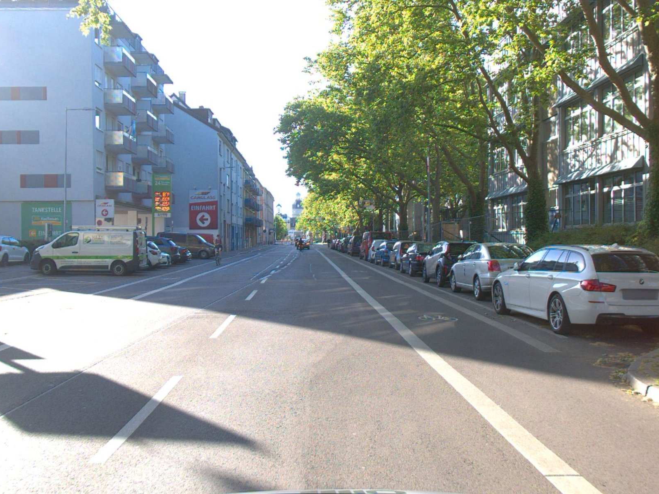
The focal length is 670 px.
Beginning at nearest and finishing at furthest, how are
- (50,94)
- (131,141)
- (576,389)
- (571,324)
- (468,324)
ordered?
(576,389) < (571,324) < (468,324) < (50,94) < (131,141)

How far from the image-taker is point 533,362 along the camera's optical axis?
8.75 metres

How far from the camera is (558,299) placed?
37.5ft

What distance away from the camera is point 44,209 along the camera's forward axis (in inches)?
1765

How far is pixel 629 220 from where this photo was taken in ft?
75.3

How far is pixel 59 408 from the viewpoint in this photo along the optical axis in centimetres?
621

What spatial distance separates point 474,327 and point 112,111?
42.1m

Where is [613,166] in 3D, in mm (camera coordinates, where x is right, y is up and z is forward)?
(11832, 3189, 27901)

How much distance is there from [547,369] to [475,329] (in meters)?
3.42

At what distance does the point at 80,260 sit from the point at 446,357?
2355 centimetres

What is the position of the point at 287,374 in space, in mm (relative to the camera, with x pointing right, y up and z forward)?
(-490, -1426, 7790)

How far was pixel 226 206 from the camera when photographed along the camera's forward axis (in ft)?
254

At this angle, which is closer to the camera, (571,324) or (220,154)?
(571,324)

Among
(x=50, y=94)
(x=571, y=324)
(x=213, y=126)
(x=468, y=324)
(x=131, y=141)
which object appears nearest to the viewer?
(x=571, y=324)

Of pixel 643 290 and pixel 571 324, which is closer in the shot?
pixel 643 290

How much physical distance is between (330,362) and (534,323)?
548cm

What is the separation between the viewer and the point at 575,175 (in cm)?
3178

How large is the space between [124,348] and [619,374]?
6643mm

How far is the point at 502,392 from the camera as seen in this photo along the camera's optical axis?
22.9 feet

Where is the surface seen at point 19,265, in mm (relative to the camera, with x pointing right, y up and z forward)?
(-15563, -903, 33143)

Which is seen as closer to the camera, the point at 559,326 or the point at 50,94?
the point at 559,326

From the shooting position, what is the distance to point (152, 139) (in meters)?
62.3

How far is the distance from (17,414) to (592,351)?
24.6ft
